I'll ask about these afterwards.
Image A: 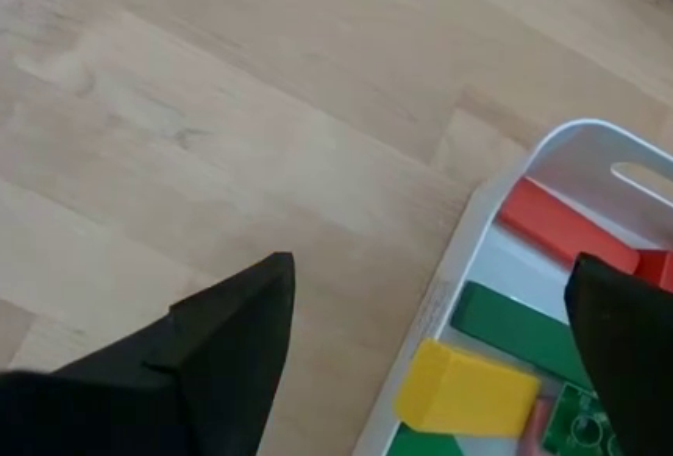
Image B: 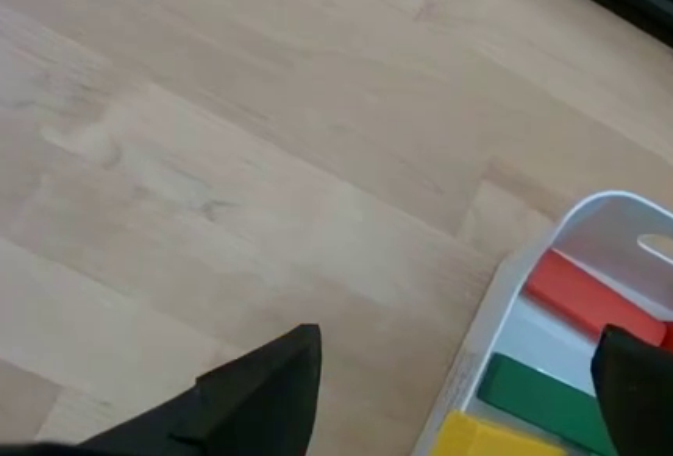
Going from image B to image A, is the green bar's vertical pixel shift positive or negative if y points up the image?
positive

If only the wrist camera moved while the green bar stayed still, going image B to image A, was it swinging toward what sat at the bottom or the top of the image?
the bottom

